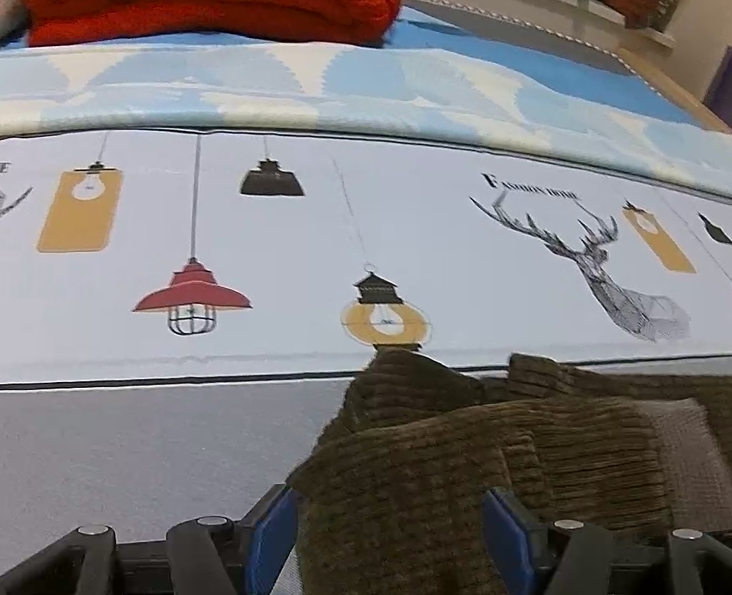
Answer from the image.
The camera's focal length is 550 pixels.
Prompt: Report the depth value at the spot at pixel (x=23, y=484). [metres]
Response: 0.231 metres

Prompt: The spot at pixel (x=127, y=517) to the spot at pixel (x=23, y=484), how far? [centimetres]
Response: 6.3 centimetres

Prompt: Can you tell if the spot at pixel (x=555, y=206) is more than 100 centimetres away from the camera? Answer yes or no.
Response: no

